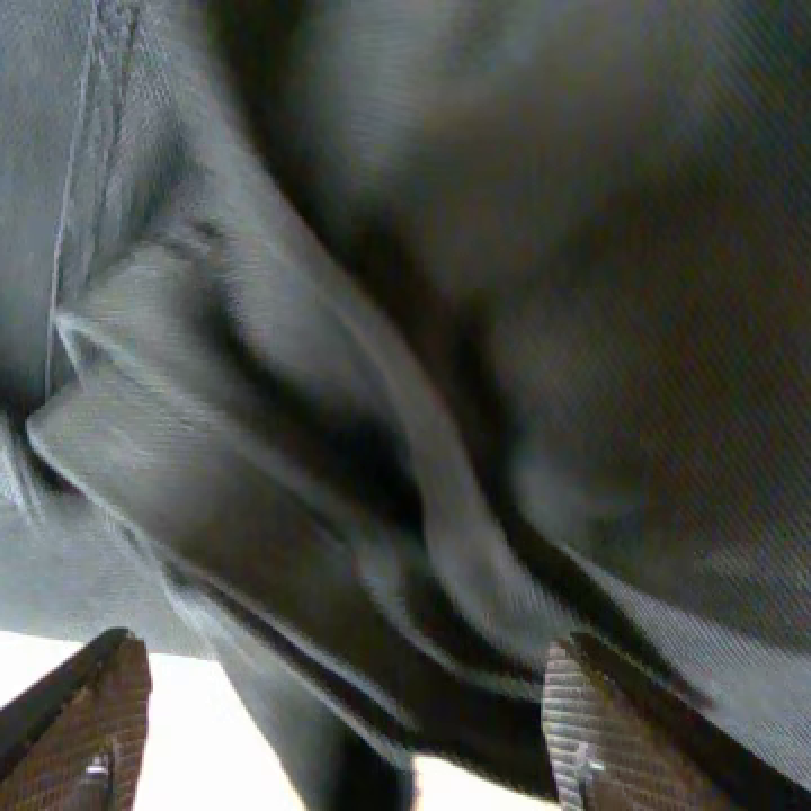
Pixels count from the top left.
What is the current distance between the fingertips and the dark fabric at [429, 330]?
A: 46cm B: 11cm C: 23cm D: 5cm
D
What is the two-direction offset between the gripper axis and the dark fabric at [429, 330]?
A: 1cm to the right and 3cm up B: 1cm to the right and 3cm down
A
